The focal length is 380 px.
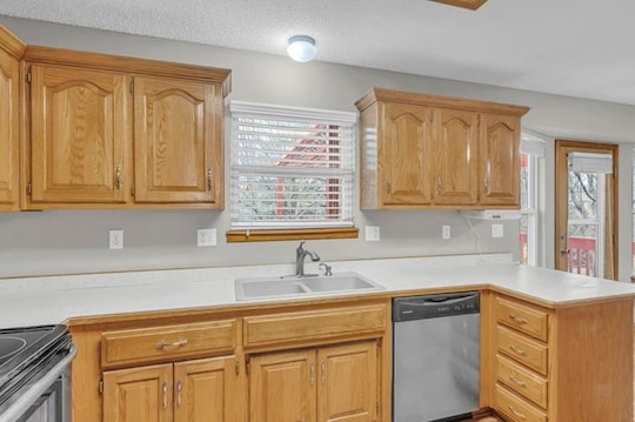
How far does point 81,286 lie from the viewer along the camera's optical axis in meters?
2.28

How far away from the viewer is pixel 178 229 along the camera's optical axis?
8.12 feet

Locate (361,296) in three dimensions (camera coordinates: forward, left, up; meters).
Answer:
(2.07, -0.25, -0.47)

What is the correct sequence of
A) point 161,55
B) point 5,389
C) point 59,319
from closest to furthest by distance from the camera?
point 5,389 → point 59,319 → point 161,55

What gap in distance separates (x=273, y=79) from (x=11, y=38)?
1386 mm

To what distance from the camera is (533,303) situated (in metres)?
2.00

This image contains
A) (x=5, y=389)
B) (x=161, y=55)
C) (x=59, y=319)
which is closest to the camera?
(x=5, y=389)

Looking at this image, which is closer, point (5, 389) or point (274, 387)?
point (5, 389)

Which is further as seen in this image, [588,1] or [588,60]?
[588,60]

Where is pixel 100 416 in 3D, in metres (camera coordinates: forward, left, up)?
(1.74, 0.96, -0.91)

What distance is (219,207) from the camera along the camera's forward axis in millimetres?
2238

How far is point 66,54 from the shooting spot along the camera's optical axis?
6.61 feet

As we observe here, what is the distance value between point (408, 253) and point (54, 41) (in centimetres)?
267

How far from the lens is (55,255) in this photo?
2281 mm

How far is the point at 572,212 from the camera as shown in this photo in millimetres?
3868

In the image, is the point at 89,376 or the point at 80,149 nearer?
the point at 89,376

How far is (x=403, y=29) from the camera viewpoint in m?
2.23

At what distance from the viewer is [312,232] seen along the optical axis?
2.69m

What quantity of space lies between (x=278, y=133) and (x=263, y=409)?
1722mm

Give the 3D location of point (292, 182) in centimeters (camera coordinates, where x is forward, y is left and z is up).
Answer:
(273, 18, 20)

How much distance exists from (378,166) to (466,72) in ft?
3.82

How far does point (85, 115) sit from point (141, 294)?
99 centimetres

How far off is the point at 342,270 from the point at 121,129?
1.63 meters
